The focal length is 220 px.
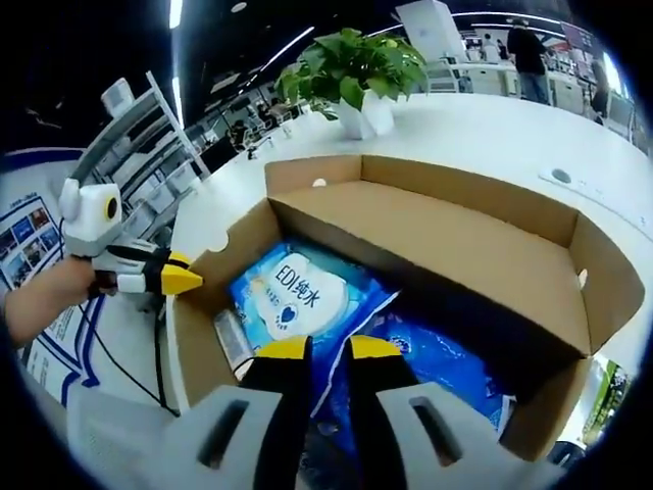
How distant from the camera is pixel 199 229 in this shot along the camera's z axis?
0.558 metres

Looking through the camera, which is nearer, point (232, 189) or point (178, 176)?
point (232, 189)

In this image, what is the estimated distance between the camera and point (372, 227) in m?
0.138

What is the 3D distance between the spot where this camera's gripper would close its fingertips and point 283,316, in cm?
6.2

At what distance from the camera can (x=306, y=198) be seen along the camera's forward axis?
0.212m

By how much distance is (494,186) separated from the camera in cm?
16.3

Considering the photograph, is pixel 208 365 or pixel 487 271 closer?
pixel 487 271

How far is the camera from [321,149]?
1.894 ft

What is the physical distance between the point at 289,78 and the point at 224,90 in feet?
20.997

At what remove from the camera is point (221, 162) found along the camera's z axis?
88.87 inches

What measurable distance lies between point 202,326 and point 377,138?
0.521m

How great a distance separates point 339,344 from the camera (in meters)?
0.119

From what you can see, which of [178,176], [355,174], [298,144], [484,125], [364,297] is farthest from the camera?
[178,176]

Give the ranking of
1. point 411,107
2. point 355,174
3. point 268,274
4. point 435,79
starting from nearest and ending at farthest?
1. point 268,274
2. point 355,174
3. point 411,107
4. point 435,79

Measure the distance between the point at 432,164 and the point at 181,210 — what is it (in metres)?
1.173

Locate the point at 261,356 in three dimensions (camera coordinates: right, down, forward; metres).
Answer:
(-0.027, 0.048, 0.077)

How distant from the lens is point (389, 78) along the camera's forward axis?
1.152ft

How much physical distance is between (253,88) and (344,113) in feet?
21.209

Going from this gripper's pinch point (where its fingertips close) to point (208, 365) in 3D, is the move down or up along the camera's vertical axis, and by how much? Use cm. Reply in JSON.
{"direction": "down", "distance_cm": 4.8}

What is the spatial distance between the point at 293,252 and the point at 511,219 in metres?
0.235

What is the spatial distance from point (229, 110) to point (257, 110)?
85.4 cm

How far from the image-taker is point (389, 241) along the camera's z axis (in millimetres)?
119

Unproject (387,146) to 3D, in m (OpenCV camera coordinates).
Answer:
(0.130, -0.206, 0.421)

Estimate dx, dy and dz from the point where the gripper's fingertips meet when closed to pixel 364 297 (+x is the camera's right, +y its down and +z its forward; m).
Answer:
(0.013, -0.020, 0.005)

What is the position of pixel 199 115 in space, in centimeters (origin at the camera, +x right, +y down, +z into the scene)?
(-364.6, -358.8, 455.9)

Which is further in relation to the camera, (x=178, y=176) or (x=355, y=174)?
(x=178, y=176)

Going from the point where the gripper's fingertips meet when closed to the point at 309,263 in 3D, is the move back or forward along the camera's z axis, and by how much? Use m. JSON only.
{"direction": "forward", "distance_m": 0.070}
